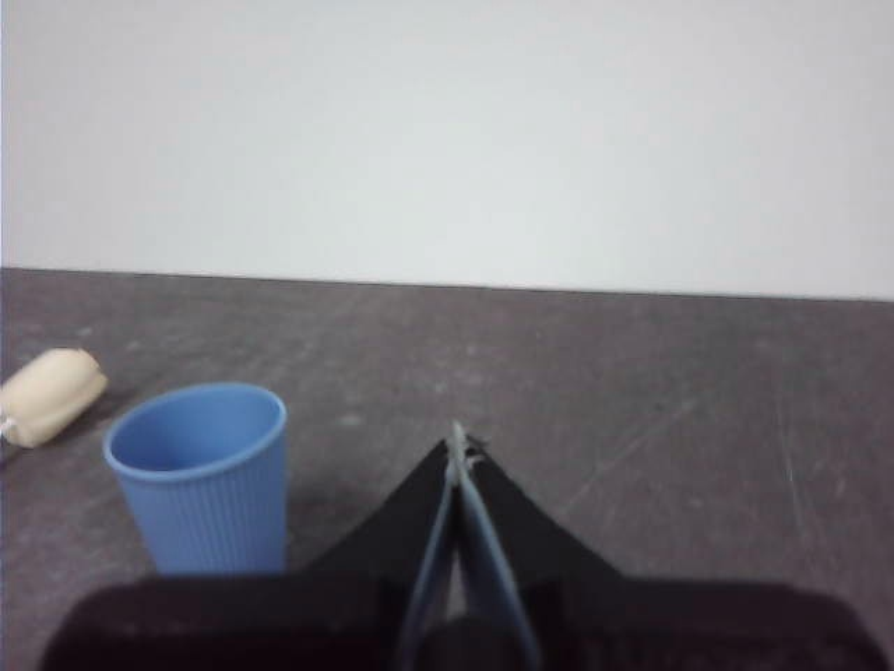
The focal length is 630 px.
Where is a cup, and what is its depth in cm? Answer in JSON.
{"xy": [204, 478], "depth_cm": 27.5}
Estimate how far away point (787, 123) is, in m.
0.659
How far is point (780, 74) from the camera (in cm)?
63.9
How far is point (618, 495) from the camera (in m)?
0.415
